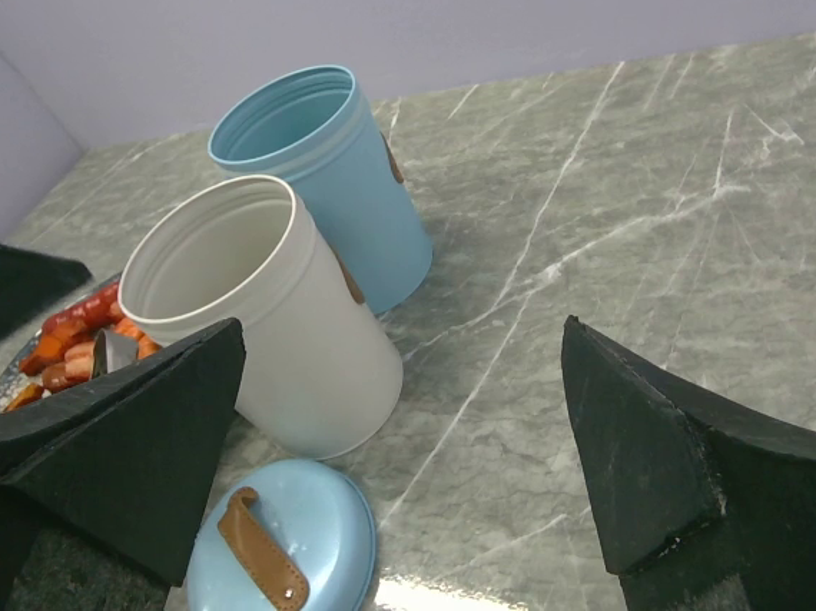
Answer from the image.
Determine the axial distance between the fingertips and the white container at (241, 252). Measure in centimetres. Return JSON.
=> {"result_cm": 15.1}
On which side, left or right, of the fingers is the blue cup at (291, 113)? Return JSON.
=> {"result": "left"}
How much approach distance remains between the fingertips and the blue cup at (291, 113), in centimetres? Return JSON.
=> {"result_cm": 26.9}
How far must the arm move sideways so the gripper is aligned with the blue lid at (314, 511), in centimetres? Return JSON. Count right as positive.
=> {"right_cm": -5.3}
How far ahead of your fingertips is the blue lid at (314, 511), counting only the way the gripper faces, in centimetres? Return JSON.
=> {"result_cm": 1.2}
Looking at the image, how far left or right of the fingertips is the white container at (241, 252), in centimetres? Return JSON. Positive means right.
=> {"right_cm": -10.8}
